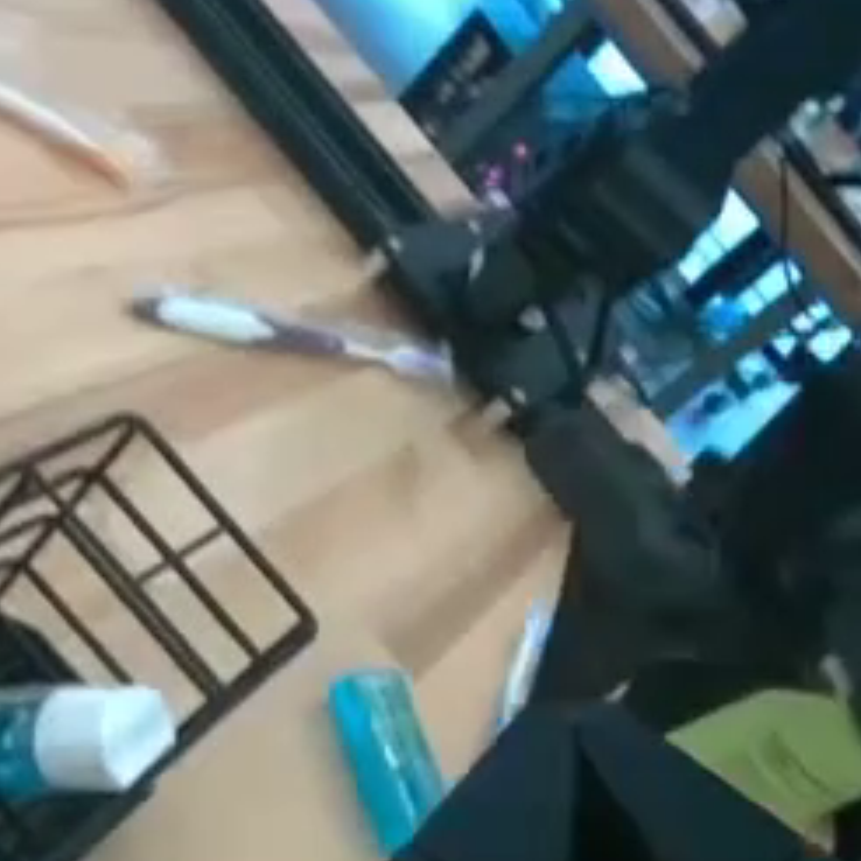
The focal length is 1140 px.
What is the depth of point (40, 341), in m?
0.428
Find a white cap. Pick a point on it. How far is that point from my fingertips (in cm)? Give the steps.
Where the fingertips would meet: at (581, 745), depth ≈ 11.0 cm
White cap: at (99, 726), depth ≈ 23.9 cm
Ahead = object depth − fingertip depth = 23.9 − 11.0 = 12.9 cm
Right of the fingertips ≈ -9.0 cm
Down from the fingertips ≈ 1.9 cm
Total distance = √(ahead² + right² + down²) = √(12.9² + (-9.0)² + 1.9²) = 15.8 cm
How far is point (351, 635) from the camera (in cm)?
45.8
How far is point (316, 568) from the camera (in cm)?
46.5
